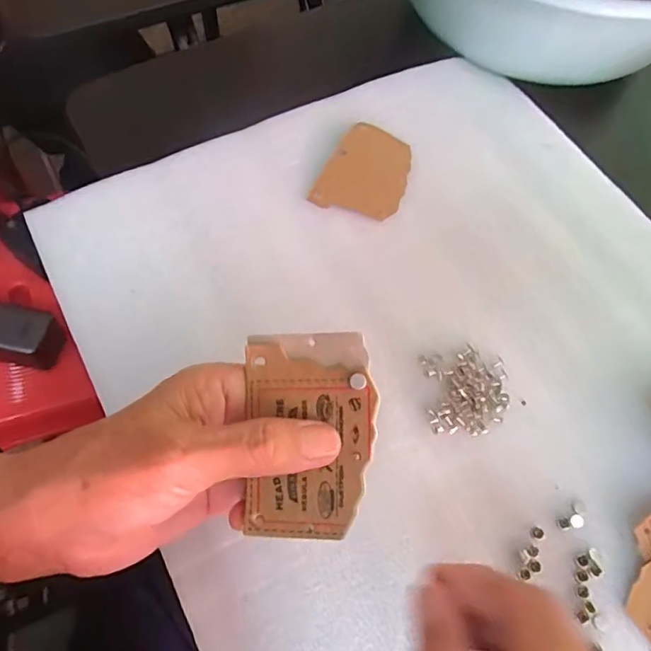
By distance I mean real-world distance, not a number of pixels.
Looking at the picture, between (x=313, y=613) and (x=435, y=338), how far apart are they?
0.527ft

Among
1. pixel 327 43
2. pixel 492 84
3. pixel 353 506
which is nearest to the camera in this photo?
pixel 353 506

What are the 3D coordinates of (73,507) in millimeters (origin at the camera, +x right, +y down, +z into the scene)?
(-89, 64, 183)

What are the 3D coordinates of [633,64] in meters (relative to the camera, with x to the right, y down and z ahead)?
(0.244, -0.206, 0.410)

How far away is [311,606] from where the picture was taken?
24.6 centimetres

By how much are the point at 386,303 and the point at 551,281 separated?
10.7 centimetres

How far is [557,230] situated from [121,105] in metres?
0.35

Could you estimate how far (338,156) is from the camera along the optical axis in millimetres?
360

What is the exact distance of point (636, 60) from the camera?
1.324 ft

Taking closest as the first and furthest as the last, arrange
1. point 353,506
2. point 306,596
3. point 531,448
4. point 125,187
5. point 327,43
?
point 353,506 → point 306,596 → point 531,448 → point 125,187 → point 327,43

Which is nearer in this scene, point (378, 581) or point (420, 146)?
point (378, 581)

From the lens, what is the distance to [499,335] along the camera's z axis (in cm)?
31.2

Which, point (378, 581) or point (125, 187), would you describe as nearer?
point (378, 581)

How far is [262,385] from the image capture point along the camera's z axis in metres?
0.22

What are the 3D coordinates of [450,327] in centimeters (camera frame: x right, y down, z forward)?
(7.6, 0.1, 31.3)

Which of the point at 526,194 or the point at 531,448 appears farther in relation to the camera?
the point at 526,194

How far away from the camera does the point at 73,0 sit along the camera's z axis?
643mm

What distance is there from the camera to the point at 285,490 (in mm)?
216

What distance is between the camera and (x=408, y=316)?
0.32 metres

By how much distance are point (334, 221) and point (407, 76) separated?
14.5cm

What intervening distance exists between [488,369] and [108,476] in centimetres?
21.1

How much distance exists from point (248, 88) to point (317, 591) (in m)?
0.40

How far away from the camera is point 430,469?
27.7 cm
